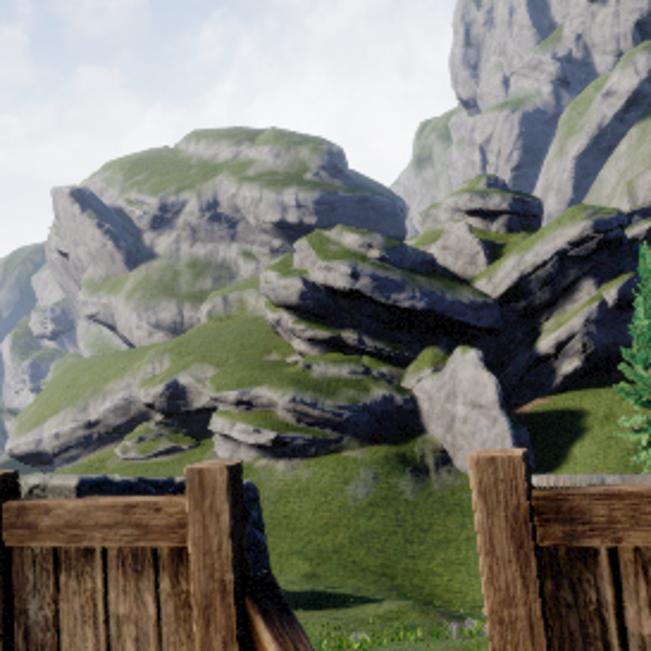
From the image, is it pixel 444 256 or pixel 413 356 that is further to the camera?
pixel 444 256

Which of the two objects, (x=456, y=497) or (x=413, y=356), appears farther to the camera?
(x=413, y=356)

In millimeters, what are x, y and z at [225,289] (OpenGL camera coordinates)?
(-10058, 3836, -75580)

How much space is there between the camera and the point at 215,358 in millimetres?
64470

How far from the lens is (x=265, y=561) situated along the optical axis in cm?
452

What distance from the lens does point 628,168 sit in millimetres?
78218

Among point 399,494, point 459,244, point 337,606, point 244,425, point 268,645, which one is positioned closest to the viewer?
point 268,645

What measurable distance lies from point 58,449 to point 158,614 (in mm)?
69109

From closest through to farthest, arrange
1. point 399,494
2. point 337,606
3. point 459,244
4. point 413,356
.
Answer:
point 337,606, point 399,494, point 413,356, point 459,244

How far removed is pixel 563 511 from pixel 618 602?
0.28 metres

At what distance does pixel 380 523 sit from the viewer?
46396 millimetres

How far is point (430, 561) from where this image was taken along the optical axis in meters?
43.1

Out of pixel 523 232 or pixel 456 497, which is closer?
pixel 456 497

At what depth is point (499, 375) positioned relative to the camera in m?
60.2

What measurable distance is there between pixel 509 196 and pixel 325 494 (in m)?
32.3

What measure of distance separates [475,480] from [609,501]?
0.36 metres

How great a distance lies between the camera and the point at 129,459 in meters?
60.2

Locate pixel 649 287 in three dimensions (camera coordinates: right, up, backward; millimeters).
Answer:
(21185, 2727, -50684)

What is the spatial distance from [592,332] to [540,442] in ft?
31.2

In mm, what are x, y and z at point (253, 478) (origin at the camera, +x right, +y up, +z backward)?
(-4862, -9939, -52004)

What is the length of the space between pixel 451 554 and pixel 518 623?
4354 cm

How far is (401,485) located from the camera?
5030 centimetres

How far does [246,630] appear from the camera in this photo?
2561 millimetres
